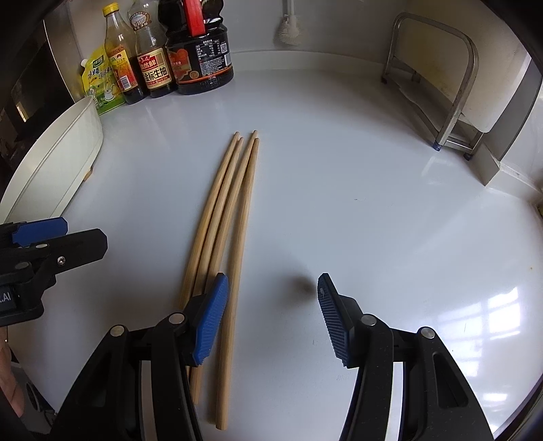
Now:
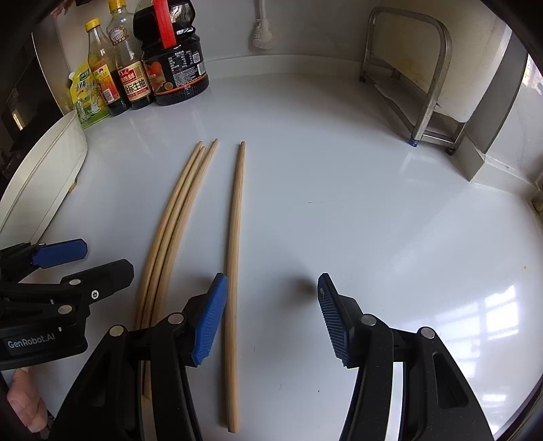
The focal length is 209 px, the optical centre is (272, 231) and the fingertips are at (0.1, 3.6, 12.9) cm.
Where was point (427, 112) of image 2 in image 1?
[452, 119]
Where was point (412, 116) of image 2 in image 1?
[436, 122]
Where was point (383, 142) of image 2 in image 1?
[406, 144]
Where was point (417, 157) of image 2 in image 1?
[439, 161]
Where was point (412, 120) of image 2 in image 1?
[436, 126]
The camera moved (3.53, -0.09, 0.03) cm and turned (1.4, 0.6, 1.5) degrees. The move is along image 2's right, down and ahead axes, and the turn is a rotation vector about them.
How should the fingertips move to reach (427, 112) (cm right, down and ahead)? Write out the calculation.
Match in image 1: (452, 119)
Lens distortion: too large to triangulate
Estimated depth: about 15.1 cm
Right of the camera: about 16.7 cm
Down from the camera: about -12.9 cm
Offset = (right, down, depth) - fingertips = (16.7, -12.9, 15.1) - (0.1, 3.6, 12.9) = (16.6, -16.5, 2.2) cm
If I closed now, would that point be between the fingertips? no
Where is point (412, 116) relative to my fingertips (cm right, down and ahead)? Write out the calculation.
Match in image 1: (436, 122)
Lens distortion: too large to triangulate
Estimated depth: about 19.3 cm
Right of the camera: about 18.0 cm
Down from the camera: about -14.8 cm
Offset = (right, down, depth) - fingertips = (18.0, -14.8, 19.3) - (0.1, 3.6, 12.9) = (17.9, -18.4, 6.4) cm
If I closed now, would that point be between the fingertips? no
